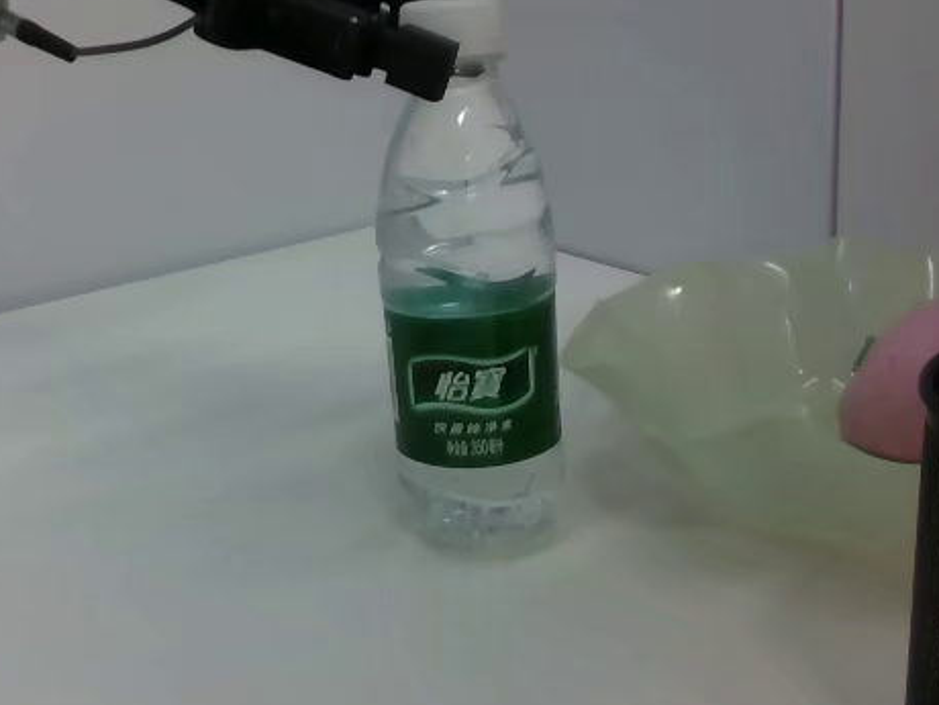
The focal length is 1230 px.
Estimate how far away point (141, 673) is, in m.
0.401
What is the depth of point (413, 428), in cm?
43.8
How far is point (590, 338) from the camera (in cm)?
48.7
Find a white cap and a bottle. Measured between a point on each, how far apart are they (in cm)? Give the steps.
White cap: at (468, 21), depth: about 39.4 cm
Bottle: at (464, 221), depth: about 40.8 cm
Offset in the image plane: about 6.1 cm
Depth offset = 40.8 - 39.4 = 1.4 cm
Total distance = sqrt(offset in the image plane^2 + depth offset^2) = sqrt(6.1^2 + 1.4^2) = 6.3 cm
